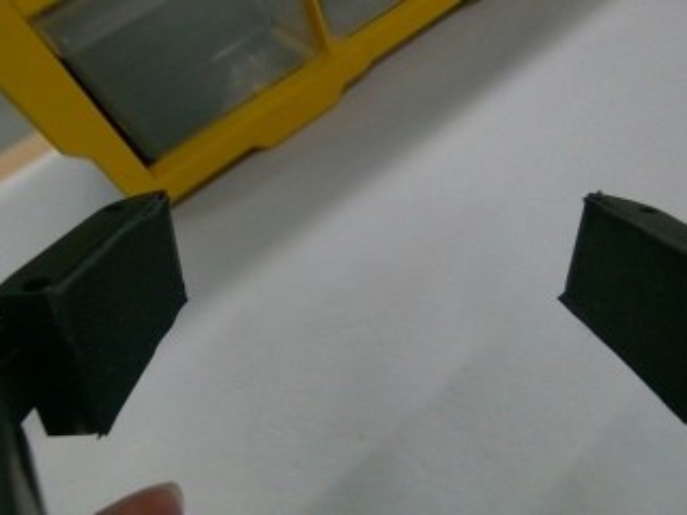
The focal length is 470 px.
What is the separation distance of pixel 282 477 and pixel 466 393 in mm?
68

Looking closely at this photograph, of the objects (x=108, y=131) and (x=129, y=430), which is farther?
(x=108, y=131)

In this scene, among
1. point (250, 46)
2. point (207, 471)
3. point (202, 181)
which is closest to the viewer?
point (207, 471)

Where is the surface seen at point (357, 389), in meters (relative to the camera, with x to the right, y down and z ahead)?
(0.005, 0.047, 0.166)

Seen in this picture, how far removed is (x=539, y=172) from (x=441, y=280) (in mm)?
68

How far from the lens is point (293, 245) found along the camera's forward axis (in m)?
0.22

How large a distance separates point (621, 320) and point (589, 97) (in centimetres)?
17.4

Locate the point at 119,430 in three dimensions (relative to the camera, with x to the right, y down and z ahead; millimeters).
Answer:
(-89, 69, 185)

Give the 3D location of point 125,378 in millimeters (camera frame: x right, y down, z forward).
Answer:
(-37, 21, 79)

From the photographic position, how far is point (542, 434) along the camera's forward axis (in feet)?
0.47

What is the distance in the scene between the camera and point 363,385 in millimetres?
166

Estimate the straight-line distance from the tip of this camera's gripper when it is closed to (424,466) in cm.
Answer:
8.2

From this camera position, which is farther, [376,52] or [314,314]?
[376,52]

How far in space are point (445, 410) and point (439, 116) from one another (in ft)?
0.51

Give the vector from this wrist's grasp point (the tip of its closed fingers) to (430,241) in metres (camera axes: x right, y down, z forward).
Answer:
(0.031, -0.002, 0.089)

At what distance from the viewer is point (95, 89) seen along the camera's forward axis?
0.21m

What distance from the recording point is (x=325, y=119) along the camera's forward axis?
0.27m

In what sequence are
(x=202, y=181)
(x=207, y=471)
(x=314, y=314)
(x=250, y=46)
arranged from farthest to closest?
(x=202, y=181) → (x=250, y=46) → (x=314, y=314) → (x=207, y=471)

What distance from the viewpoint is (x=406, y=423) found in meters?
0.15

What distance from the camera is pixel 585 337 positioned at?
0.507 ft

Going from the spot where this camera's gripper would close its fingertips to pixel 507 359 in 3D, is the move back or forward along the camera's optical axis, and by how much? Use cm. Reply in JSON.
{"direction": "forward", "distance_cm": 5.0}

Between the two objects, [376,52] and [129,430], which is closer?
[129,430]

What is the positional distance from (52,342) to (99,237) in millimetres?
20

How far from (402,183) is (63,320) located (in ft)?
0.58

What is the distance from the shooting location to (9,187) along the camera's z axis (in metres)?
0.32

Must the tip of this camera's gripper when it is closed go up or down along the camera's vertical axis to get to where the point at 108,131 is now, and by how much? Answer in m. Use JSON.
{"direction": "up", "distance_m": 0.052}

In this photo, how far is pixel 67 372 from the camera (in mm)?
68
